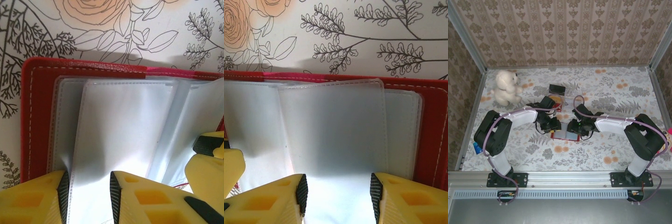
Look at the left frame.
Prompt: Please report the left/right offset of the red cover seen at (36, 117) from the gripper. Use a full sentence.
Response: To line the gripper up with the red cover seen at (36, 117), it needs to move 0.022 m to the left.

